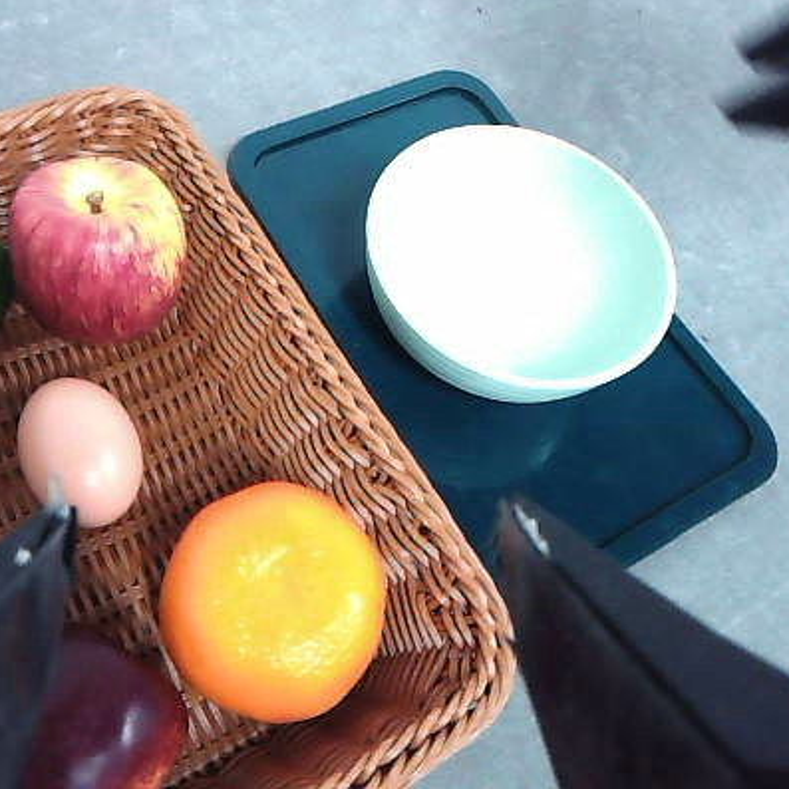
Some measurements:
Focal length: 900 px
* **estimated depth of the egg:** 32.7 centimeters
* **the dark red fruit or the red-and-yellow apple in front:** the dark red fruit
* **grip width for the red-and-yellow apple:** 6.8 centimeters
